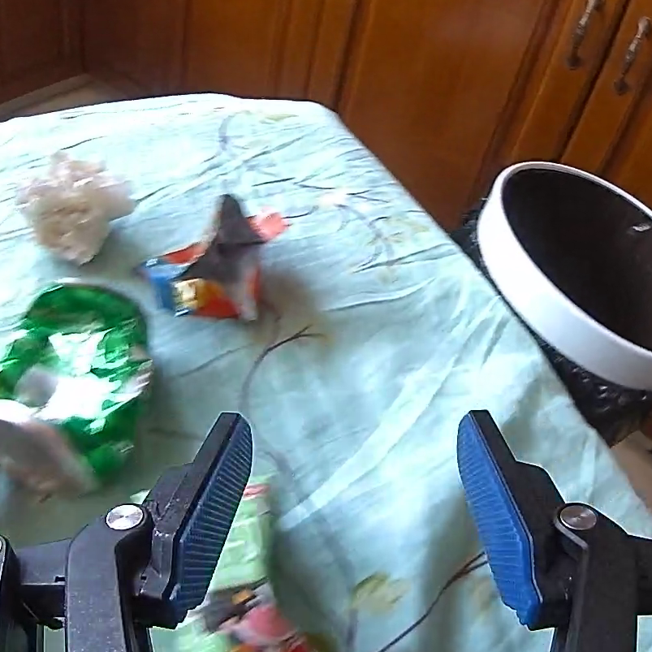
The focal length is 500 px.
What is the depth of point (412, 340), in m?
0.258
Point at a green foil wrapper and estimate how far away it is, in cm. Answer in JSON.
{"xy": [78, 364], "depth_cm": 18.0}
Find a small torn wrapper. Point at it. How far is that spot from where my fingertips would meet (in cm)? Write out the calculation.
Where the fingertips would meet: at (348, 425), depth: about 13.1 cm
Small torn wrapper: at (213, 276), depth: about 22.9 cm
Ahead = object depth - fingertip depth = 22.9 - 13.1 = 9.8 cm
Right of the fingertips: about -6.4 cm
Down from the fingertips: about -4.3 cm
Distance = sqrt(ahead^2 + right^2 + down^2) = sqrt(9.8^2 + (-6.4)^2 + (-4.3)^2) = 12.5 cm
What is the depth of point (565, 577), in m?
0.065
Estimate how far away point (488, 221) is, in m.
0.313
